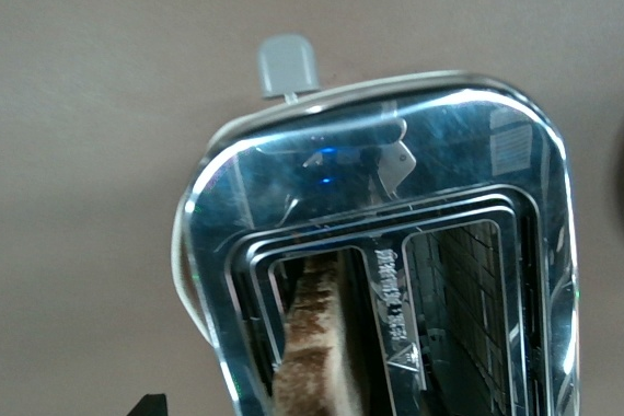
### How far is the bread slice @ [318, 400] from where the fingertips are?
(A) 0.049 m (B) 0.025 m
(B) 0.025 m

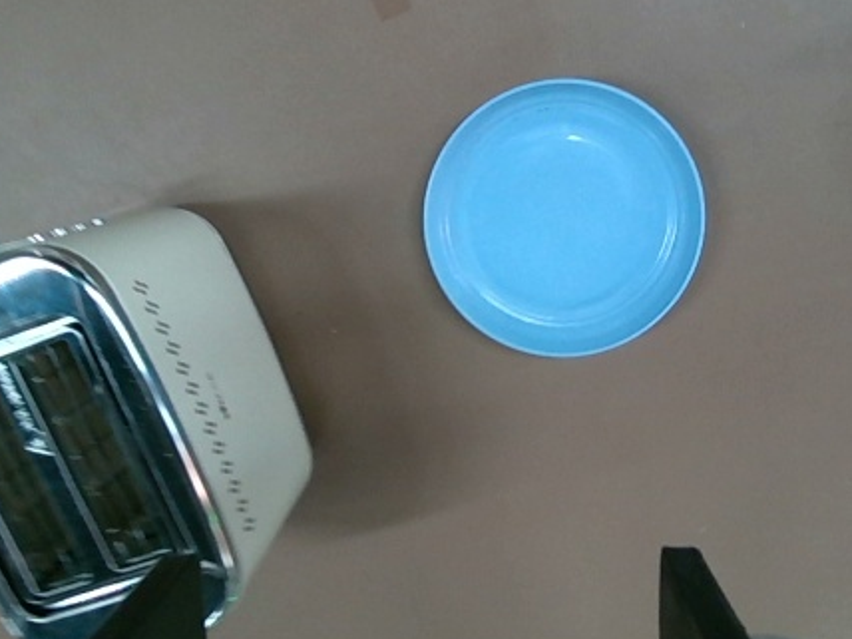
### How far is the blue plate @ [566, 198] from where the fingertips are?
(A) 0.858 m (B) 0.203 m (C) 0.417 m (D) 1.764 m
(C) 0.417 m

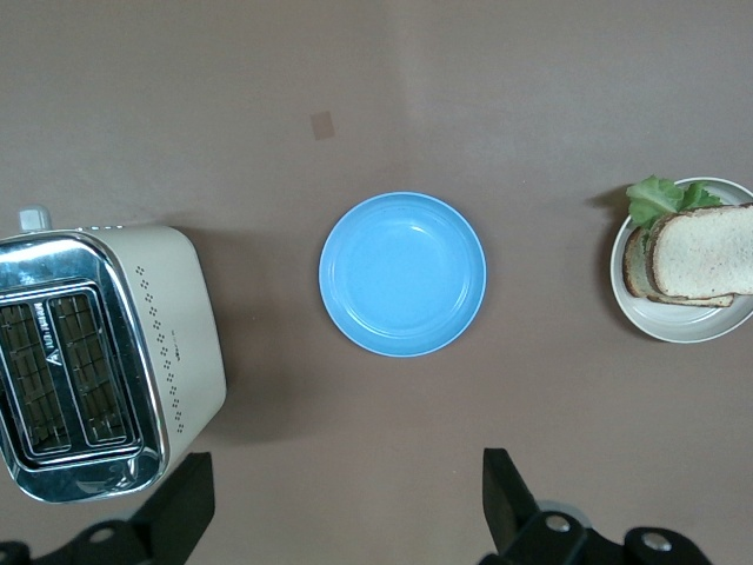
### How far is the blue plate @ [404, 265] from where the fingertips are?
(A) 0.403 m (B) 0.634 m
(A) 0.403 m

